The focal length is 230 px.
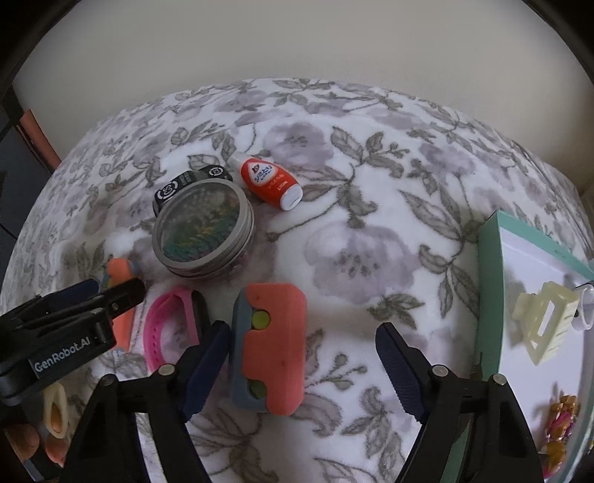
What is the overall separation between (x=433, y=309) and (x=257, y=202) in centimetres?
14.8

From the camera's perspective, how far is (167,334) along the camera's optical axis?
13.1 centimetres

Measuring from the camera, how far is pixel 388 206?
0.162m

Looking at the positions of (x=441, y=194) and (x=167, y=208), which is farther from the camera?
(x=441, y=194)

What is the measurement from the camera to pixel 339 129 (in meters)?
0.204

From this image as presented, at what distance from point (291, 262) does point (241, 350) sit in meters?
0.066

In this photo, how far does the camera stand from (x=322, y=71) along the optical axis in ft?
0.853

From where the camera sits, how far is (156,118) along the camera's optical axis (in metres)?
0.273

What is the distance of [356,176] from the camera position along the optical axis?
176mm

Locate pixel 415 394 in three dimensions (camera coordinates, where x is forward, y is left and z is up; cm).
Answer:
(6.4, -4.0, -4.7)

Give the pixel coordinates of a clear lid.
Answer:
(203,238)

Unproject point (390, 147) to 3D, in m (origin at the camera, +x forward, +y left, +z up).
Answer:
(0.190, -0.087, 0.111)

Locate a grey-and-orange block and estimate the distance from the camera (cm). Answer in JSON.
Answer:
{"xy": [271, 346], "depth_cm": 10.3}

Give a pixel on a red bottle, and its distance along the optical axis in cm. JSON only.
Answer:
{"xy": [269, 182], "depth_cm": 15.4}

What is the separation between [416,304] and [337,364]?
0.062 meters

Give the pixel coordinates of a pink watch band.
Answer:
(167,334)

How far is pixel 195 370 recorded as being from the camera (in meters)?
0.071

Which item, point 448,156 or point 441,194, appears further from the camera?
point 448,156

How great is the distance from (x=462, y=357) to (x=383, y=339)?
0.232 ft

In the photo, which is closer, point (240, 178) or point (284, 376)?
point (284, 376)

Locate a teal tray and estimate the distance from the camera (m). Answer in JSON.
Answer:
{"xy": [490, 297], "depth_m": 0.111}

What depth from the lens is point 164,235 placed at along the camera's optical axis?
129 millimetres

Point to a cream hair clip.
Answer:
(542, 327)
